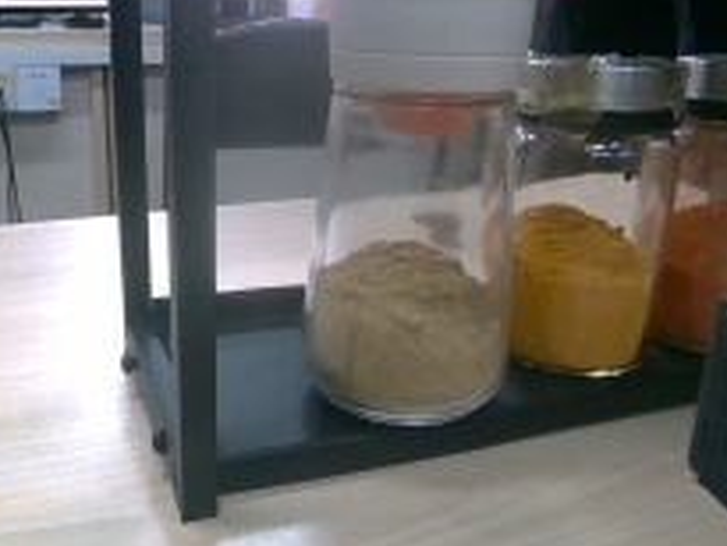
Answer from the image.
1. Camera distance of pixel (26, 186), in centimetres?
around 152.1cm
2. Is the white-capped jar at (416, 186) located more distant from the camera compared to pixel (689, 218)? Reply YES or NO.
NO
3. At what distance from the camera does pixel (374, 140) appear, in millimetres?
around 252mm
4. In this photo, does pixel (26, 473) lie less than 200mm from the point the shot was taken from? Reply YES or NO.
NO
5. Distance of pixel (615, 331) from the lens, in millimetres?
around 330mm
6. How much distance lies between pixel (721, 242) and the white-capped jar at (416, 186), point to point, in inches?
around 6.6in
